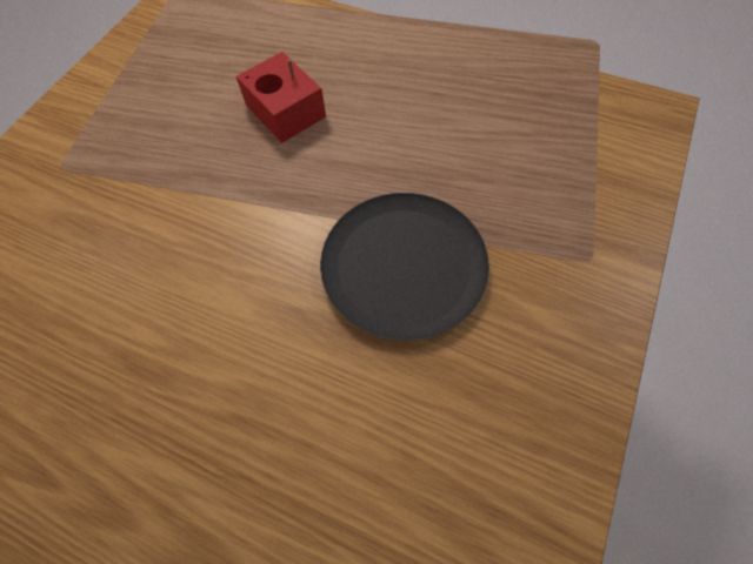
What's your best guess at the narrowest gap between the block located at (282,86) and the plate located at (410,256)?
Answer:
14.7 cm
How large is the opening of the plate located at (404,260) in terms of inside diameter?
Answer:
18.1 cm
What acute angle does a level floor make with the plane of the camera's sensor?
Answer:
26 deg
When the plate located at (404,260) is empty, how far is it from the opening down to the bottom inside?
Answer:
1.0 cm
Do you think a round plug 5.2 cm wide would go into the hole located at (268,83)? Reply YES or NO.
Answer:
NO
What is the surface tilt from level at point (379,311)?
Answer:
0 deg
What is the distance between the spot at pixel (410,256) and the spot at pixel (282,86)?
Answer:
27.3 cm
